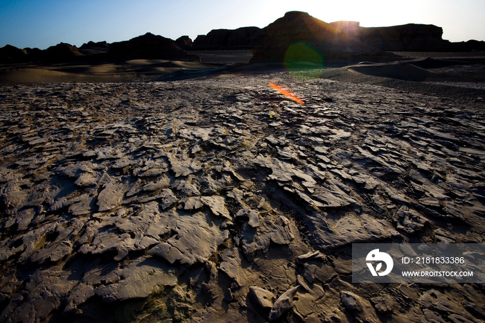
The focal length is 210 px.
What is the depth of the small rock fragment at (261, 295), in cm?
121.9
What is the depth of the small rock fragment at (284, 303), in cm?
118.3
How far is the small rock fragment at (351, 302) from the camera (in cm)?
120.8
